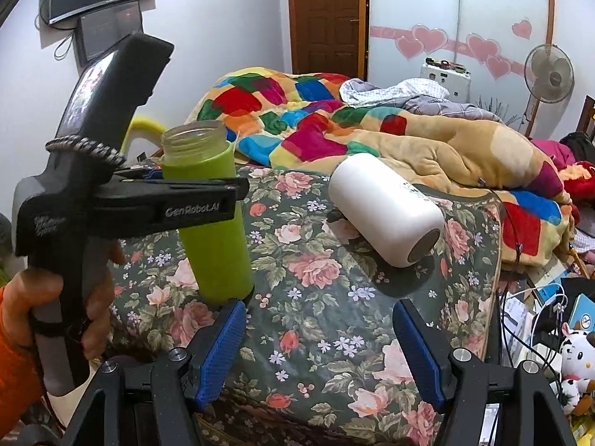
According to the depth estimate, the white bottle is 25 centimeters from the camera.
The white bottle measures 8 centimeters across.
